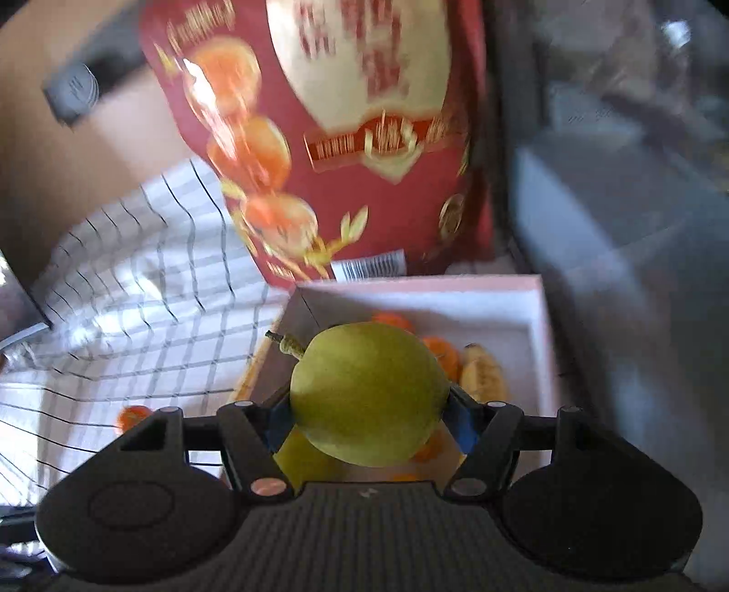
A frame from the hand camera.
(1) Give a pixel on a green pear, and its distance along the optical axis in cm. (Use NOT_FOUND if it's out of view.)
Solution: (x=367, y=394), 9.8 centimeters
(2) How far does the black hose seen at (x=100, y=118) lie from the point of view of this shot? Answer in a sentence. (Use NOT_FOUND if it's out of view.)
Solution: NOT_FOUND
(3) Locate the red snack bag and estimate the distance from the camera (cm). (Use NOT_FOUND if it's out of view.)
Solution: (x=337, y=137), 22.1 centimeters
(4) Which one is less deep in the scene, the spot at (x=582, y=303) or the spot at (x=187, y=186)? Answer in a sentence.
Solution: It's the spot at (x=582, y=303).
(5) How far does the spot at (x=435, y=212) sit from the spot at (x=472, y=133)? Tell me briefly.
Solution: About 7.0 centimeters.
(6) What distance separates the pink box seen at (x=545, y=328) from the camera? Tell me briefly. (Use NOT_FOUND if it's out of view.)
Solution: Somewhere near 19.1 centimeters.
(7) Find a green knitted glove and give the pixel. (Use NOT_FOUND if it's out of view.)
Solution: NOT_FOUND
